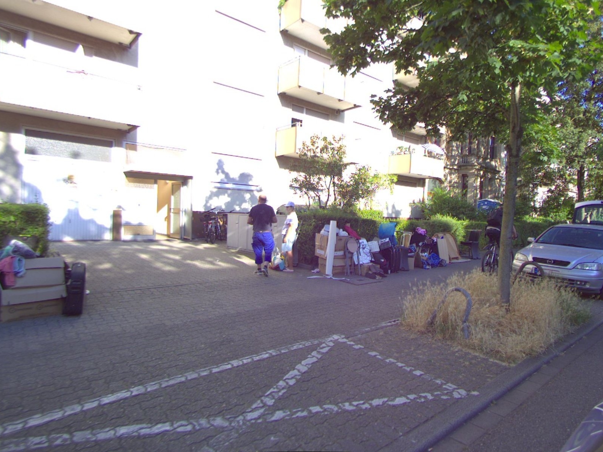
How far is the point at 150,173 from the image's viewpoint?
13.4 m

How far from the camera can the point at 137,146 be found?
13105mm

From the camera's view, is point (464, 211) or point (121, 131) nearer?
point (121, 131)

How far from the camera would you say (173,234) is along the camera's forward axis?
49.0 feet

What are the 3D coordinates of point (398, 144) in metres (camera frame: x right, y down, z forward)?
(5.95, -4.78, 22.72)

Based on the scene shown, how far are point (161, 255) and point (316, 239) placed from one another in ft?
13.6

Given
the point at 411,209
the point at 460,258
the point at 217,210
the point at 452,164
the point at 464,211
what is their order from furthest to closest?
the point at 452,164 > the point at 411,209 > the point at 464,211 > the point at 217,210 > the point at 460,258

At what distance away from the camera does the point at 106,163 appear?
41.2 feet

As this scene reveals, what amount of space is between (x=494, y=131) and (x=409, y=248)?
26073 millimetres

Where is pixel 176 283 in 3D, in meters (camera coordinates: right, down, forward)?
(-2.20, 0.97, 6.64)

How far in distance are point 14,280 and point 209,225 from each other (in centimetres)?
867

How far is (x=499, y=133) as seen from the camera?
103 ft

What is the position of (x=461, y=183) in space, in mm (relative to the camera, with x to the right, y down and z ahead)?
(11752, -2993, 27214)

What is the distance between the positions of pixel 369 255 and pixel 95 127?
9.72 m

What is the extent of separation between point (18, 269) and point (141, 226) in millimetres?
9155

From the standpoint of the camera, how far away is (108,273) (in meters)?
7.16

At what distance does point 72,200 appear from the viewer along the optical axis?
11976 mm

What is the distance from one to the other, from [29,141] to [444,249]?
41.8 ft

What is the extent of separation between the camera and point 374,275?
8206mm

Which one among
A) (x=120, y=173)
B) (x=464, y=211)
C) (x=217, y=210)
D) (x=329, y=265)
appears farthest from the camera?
(x=464, y=211)

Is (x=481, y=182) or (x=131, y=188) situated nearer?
(x=131, y=188)

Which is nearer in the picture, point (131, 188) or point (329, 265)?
point (329, 265)

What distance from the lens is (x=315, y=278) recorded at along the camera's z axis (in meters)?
7.86
